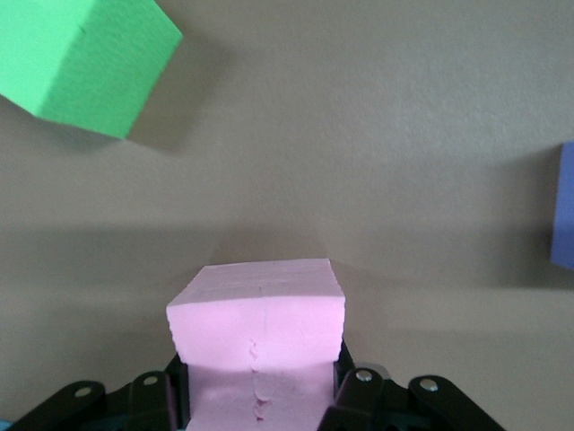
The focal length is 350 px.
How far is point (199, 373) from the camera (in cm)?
12.5
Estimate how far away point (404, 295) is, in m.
0.179
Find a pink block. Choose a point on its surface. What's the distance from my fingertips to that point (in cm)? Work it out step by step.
Where the fingertips would meet: at (266, 343), depth ~ 16.4 cm
Pink block: at (256, 334), depth ~ 12.3 cm
Ahead = object depth - fingertip depth = 12.3 - 16.4 = -4.1 cm
Right of the fingertips ~ -0.1 cm
Down from the fingertips ~ -1.8 cm
Straight-line distance = sqrt(ahead**2 + right**2 + down**2) = sqrt((-4.1)**2 + (-0.1)**2 + (-1.8)**2) = 4.5 cm
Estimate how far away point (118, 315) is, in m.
0.185
